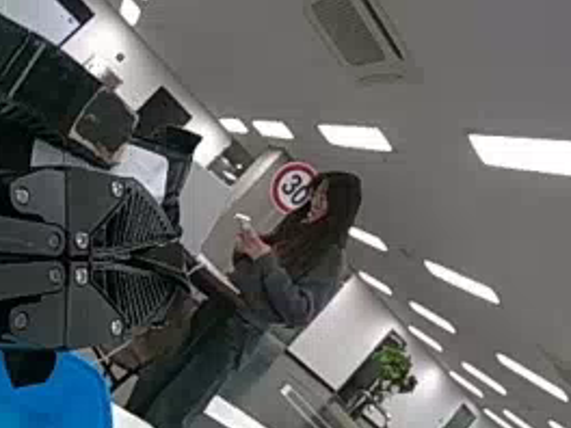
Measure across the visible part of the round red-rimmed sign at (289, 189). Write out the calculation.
Real size ≈ 42.2 cm
Edge pixels: (283, 210), (299, 163)
Size in pixels = √((299 - 283)² + (210 - 163)²) = 50 px
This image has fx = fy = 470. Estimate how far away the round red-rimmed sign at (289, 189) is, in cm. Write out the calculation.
Distance = focal length × real size / size in pixels = 470 × 42.2 / 50 = 396.7 cm
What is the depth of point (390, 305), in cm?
774.9
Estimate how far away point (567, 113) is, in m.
2.414
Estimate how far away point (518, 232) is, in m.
3.686
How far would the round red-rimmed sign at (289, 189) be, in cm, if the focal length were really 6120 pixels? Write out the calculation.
Distance = focal length × real size / size in pixels = 6120 × 42.2 / 50 = 5165.3 cm
